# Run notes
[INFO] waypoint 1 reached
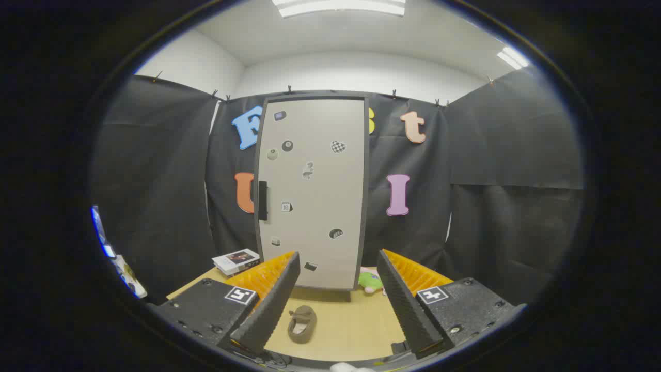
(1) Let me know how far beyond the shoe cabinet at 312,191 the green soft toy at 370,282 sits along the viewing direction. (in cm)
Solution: 10.0 cm
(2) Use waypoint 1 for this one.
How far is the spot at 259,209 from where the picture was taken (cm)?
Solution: 55.6 cm
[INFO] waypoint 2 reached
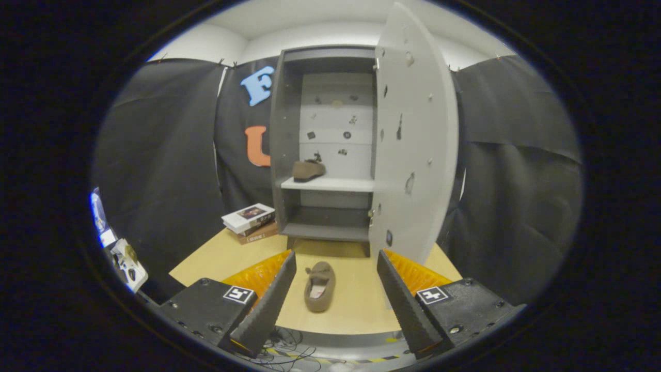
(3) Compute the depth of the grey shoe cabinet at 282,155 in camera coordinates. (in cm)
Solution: 59.9 cm
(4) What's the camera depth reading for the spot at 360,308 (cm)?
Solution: 37.2 cm
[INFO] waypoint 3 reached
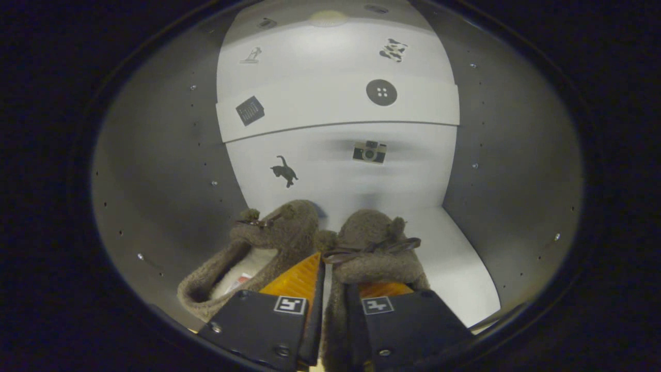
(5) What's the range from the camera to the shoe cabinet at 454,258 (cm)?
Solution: 13.5 cm
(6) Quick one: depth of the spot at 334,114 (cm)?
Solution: 17.8 cm
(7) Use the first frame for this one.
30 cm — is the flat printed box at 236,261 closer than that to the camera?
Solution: no
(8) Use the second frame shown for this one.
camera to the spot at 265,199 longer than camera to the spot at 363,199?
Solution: yes
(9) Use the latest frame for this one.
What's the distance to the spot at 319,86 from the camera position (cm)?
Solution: 16.0 cm
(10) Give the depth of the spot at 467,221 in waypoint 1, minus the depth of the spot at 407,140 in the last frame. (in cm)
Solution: 62.9 cm
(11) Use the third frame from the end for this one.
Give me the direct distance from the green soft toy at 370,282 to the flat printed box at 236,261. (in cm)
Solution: 70.3 cm
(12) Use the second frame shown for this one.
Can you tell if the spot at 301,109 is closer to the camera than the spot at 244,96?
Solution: yes
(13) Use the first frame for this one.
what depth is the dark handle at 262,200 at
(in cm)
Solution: 55.5 cm
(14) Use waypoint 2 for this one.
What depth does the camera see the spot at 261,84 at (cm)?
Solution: 89.2 cm
